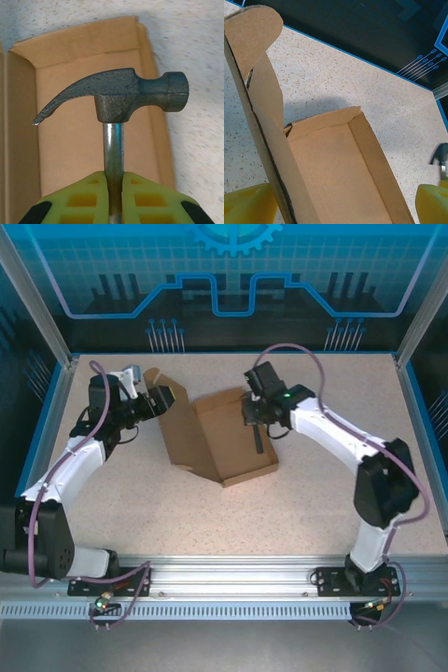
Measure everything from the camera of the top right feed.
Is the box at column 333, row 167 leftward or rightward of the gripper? Left
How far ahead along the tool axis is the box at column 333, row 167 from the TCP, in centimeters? 21.0 centimeters
